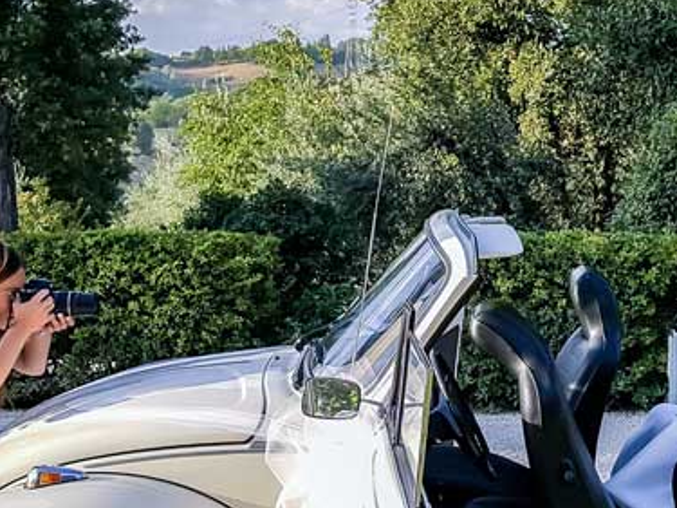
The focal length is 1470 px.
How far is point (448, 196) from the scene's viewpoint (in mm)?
14808

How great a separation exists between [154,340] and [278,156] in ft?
26.3

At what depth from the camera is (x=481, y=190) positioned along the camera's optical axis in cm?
1498

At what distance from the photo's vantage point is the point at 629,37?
50.1ft

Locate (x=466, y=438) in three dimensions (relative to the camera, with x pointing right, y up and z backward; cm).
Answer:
(38, -54, -430)

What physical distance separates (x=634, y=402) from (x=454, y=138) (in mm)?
6206

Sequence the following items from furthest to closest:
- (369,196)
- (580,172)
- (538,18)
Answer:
(538,18), (580,172), (369,196)

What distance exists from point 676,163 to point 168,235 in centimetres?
369

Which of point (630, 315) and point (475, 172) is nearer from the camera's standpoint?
point (630, 315)

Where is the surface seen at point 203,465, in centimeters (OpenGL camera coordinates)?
(-35, -56, -389)

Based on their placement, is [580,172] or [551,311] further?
[580,172]

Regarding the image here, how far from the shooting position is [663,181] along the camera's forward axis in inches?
419

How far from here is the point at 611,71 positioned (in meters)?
16.1

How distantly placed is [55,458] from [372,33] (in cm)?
2297

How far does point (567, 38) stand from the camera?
701 inches

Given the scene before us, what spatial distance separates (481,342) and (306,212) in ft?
23.0

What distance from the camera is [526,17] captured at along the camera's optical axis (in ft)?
73.4

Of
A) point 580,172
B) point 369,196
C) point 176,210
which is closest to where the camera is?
point 369,196

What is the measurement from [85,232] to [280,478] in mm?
6832

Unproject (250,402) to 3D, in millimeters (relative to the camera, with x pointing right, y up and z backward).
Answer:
(-248, -423, -4218)

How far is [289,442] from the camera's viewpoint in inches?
153

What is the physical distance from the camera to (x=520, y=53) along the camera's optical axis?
21.8 m

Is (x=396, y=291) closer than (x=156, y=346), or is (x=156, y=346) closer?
(x=396, y=291)
